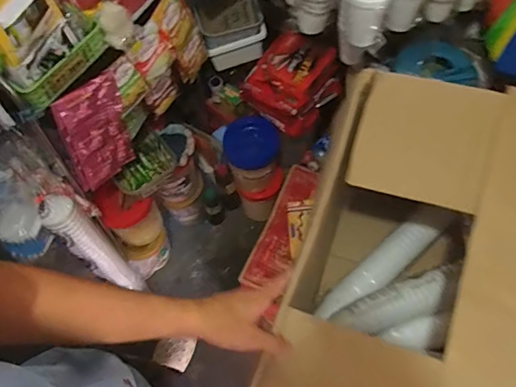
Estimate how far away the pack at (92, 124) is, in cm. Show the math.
Edge pixels: (79, 87), (112, 177)
Physical span ~ 21.2 cm
Apparent span = sqrt((112 - 79)**2 + (177 - 87)**2) = 96 px
Focal length ~ 440 px
Depth = focal length * physical span / apparent span = 440 * 21.2 / 96 = 97.2 cm
